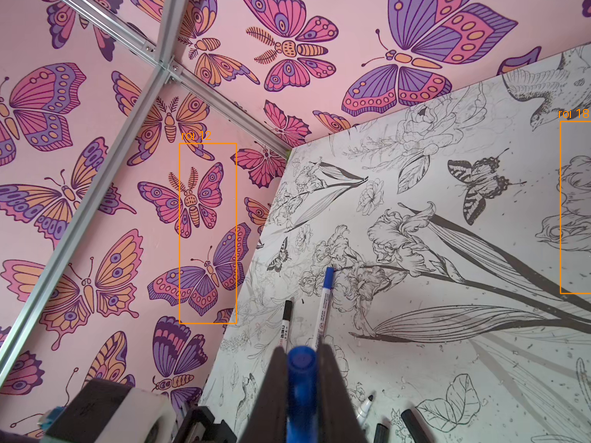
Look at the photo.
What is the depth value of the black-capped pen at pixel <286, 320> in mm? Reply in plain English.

I'd estimate 491 mm.

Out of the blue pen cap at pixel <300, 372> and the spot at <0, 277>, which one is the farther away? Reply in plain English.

I think the spot at <0, 277>.

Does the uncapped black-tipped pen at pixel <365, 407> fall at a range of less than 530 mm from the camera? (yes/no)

Yes.

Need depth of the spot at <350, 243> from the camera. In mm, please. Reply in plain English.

That's 445 mm.

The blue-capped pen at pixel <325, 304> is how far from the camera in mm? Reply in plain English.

I'd say 429 mm.

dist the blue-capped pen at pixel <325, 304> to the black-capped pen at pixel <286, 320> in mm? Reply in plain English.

It comes to 101 mm.

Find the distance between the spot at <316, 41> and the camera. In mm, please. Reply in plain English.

I'd say 434 mm.

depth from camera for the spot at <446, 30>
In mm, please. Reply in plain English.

Close to 336 mm.

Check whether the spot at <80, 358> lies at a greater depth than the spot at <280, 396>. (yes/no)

Yes.

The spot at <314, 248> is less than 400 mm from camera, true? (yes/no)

No.

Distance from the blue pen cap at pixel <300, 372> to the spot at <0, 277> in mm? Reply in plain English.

About 732 mm, straight-line.

